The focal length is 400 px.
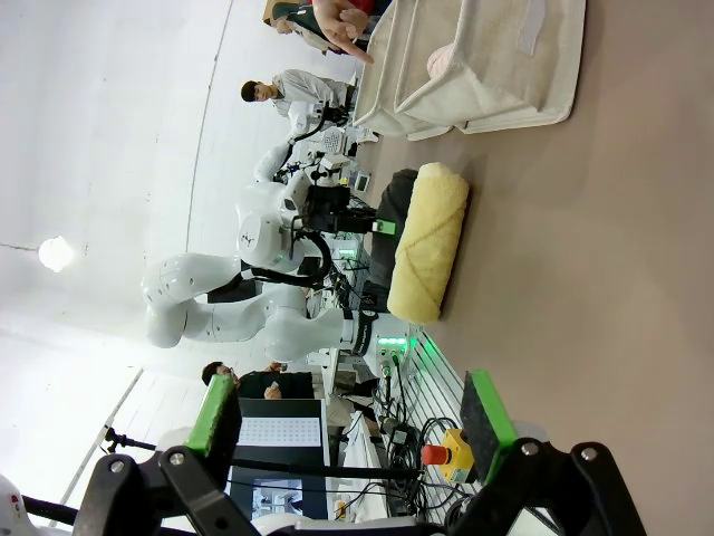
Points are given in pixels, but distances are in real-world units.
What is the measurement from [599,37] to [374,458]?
1216 millimetres

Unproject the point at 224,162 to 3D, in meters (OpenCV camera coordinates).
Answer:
(-1.470, -1.253, 4.166)

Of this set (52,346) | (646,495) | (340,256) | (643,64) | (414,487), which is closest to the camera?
(646,495)

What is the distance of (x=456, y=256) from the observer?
571 millimetres

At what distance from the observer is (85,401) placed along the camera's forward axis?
9.548ft

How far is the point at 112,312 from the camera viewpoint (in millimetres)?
4221

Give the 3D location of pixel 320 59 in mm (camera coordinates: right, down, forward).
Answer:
(-423, -2463, 4126)

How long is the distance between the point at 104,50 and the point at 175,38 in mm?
877

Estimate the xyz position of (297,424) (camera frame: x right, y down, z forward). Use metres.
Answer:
(-0.223, 0.549, 1.406)

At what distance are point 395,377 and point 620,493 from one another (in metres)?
1.073

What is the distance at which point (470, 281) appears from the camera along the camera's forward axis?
20.28 inches

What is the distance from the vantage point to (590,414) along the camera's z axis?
264 millimetres

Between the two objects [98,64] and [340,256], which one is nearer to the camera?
[340,256]

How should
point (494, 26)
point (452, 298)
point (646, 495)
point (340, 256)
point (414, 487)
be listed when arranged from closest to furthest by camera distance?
point (646, 495) < point (494, 26) < point (452, 298) < point (414, 487) < point (340, 256)

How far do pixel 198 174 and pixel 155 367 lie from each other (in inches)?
83.72

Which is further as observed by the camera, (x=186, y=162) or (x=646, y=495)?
(x=186, y=162)

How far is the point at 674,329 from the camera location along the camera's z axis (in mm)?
202

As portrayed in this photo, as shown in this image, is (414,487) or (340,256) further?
(340,256)

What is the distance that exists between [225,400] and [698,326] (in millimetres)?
260

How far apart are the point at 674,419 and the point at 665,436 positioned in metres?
0.013

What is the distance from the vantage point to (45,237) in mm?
3784

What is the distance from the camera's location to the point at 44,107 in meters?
3.353

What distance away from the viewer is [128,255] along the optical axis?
13.622 ft
